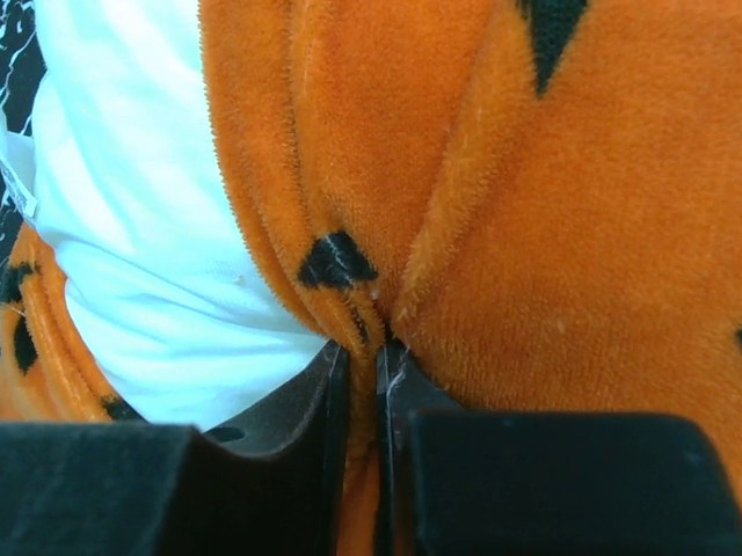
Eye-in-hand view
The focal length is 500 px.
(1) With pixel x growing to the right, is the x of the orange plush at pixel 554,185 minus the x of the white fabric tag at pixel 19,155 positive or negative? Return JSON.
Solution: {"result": "positive"}
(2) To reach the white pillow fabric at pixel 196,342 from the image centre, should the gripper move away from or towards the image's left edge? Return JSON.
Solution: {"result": "towards"}
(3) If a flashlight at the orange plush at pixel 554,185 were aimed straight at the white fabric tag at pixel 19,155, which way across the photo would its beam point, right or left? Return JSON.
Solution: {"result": "left"}
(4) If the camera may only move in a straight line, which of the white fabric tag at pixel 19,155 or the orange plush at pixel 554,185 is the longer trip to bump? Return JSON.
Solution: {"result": "the white fabric tag"}
